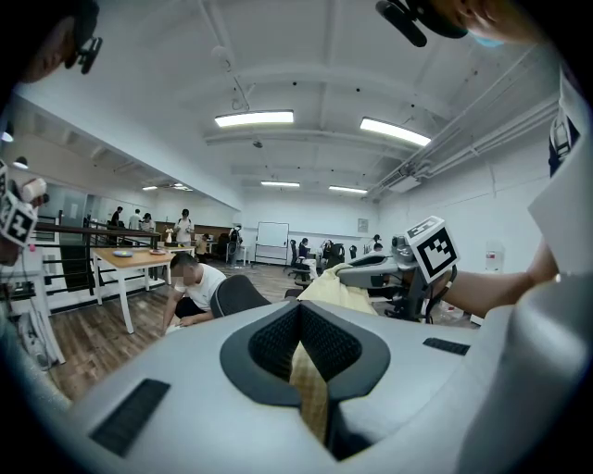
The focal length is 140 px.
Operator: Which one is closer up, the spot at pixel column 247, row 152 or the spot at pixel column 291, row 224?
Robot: spot at pixel column 247, row 152
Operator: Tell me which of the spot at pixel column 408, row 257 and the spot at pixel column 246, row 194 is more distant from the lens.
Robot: spot at pixel column 246, row 194
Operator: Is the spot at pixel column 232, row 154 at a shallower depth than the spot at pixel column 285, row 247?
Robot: yes
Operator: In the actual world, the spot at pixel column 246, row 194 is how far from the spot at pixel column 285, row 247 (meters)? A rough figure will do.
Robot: 2.9
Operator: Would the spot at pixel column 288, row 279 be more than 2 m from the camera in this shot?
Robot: yes
